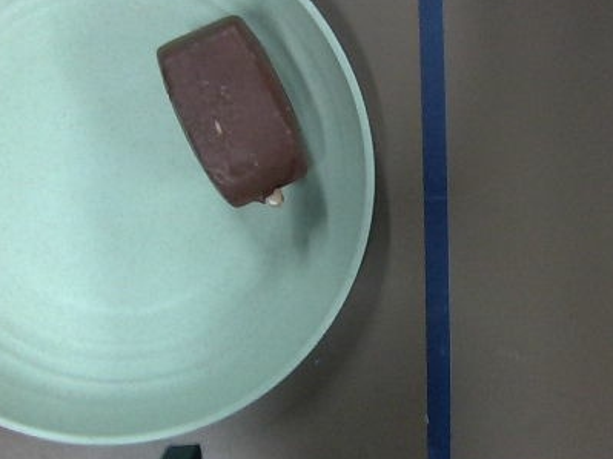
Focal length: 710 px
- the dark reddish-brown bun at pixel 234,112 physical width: 4 cm
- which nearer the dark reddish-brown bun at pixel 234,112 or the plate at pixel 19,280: the dark reddish-brown bun
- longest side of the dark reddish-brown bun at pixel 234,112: 7 cm
